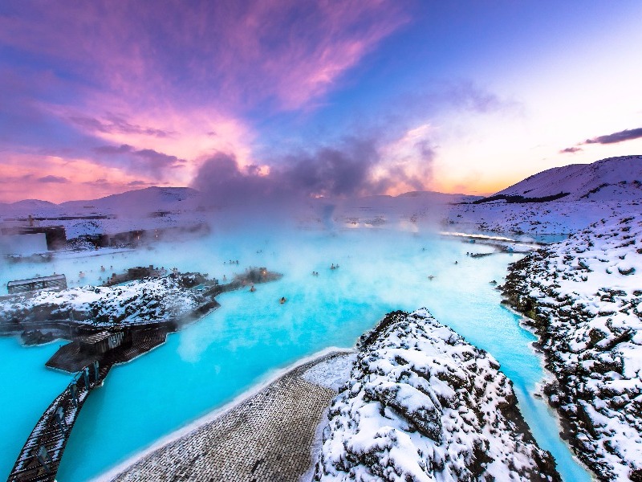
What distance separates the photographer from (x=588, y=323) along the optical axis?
15.7 m

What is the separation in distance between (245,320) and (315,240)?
1647 inches

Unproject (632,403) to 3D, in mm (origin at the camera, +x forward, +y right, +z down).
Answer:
(10227, 11713, 6105)

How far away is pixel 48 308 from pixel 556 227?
270ft

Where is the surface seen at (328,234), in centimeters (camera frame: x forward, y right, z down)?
(7325, 205, -184)

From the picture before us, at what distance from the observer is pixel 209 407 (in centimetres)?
1264

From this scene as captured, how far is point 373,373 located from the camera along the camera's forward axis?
1067cm

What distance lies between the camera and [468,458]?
830cm

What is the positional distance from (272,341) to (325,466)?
36.3 feet

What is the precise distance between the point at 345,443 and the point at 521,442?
22.1ft

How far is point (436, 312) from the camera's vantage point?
21.8m

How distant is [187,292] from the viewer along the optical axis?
24984 mm

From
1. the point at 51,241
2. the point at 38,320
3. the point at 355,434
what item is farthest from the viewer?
the point at 51,241

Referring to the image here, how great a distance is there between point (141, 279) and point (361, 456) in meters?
27.8

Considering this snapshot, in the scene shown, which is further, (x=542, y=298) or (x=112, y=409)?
(x=542, y=298)

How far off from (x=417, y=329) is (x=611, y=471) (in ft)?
25.1

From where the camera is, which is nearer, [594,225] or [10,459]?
[10,459]

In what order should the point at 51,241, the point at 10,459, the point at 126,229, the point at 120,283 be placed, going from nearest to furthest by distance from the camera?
the point at 10,459, the point at 120,283, the point at 51,241, the point at 126,229

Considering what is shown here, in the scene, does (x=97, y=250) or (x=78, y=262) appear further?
(x=97, y=250)

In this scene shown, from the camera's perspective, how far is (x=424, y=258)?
42250mm

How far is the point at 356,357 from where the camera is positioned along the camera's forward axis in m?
15.2

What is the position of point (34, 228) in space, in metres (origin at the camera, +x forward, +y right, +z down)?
(47.44, -50.00, -2.17)

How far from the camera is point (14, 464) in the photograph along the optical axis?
9.83 m
